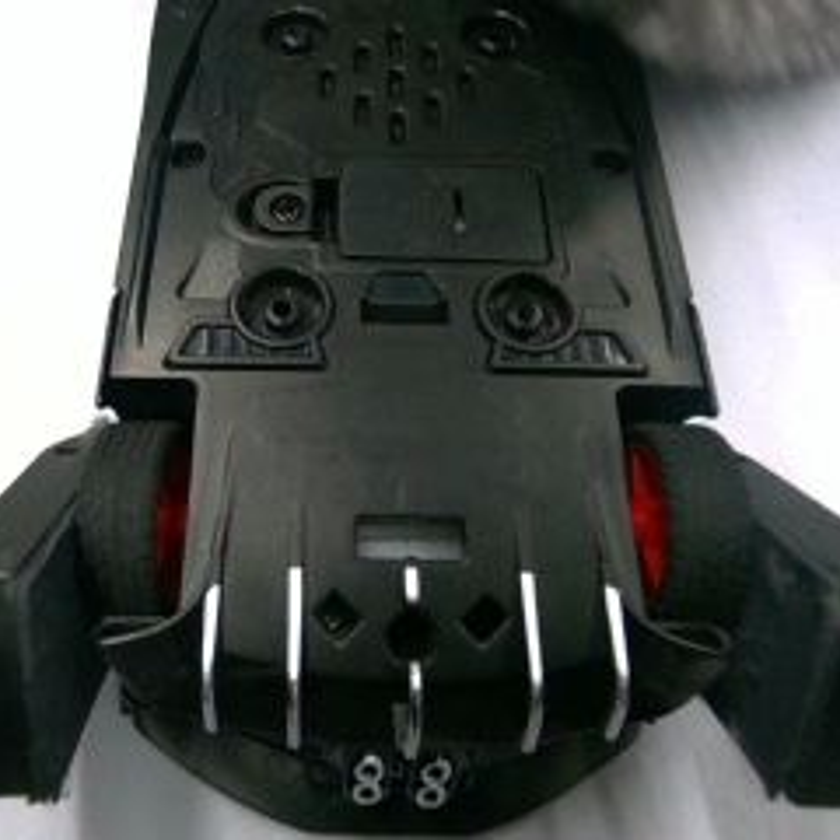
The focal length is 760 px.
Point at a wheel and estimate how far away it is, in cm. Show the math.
Pixel: (134, 488)
Opposite edges: (133, 425), (133, 614)
Span in pixels = 614 - 425 = 189 px
True span ≈ 1.9 cm
Depth = focal length · true span / span in pixels = 760 · 1.9 / 189 = 7.6 cm
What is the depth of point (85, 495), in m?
0.074
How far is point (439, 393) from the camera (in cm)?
7.4
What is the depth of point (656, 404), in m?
0.077
